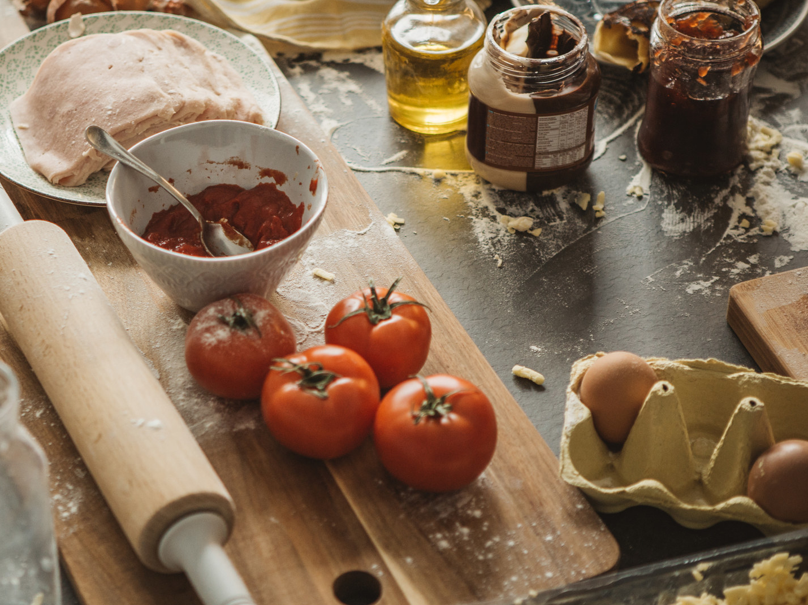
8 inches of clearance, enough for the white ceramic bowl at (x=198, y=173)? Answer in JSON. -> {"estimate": true}
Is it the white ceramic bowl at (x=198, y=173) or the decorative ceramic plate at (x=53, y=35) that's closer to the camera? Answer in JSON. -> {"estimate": "white ceramic bowl"}
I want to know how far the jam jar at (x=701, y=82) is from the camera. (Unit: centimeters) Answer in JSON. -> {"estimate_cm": 110}
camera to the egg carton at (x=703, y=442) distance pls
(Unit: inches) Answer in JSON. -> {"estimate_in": 38}
